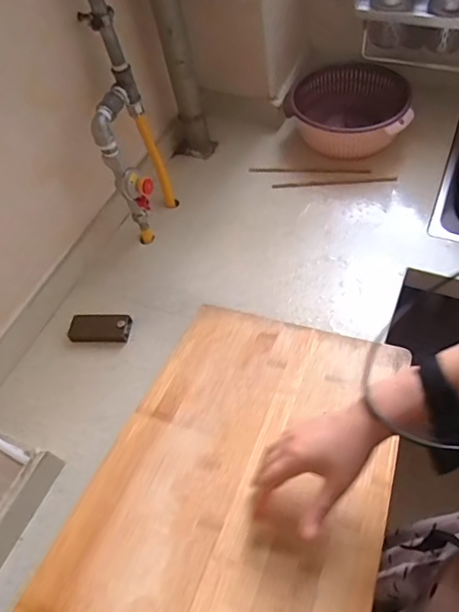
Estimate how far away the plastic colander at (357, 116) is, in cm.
99.4
